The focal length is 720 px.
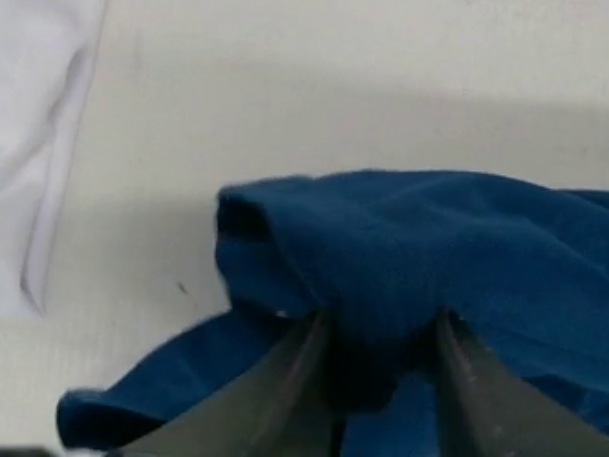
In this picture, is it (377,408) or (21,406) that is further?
(21,406)

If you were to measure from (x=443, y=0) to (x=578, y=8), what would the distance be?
0.253 ft

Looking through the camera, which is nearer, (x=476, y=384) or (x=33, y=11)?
(x=476, y=384)

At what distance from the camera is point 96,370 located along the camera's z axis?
1.192 feet

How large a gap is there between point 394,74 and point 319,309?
10.24 inches

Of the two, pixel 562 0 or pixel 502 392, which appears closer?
pixel 502 392

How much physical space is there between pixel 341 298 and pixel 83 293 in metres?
0.249

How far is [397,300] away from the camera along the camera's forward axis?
0.488 ft

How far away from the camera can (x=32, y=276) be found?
0.366 meters

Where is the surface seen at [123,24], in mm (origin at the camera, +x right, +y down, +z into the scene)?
(-93, -106, 388)

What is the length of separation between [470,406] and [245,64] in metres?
0.317

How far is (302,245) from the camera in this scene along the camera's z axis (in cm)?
15.1

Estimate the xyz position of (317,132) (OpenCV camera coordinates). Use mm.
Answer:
(7, -50, 379)

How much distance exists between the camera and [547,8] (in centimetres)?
38.8

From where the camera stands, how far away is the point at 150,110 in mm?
381

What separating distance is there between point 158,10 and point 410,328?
0.292 m

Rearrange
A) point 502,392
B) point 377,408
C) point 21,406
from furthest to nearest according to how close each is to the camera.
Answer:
1. point 21,406
2. point 377,408
3. point 502,392

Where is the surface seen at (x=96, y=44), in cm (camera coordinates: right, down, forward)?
(-10.6, -9.4, 38.3)

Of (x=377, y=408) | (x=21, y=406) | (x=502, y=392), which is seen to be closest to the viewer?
(x=502, y=392)

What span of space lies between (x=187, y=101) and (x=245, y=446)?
0.319 m

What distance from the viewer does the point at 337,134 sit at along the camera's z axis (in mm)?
378

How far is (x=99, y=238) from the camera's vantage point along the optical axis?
0.372 meters

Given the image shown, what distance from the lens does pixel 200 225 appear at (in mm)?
373
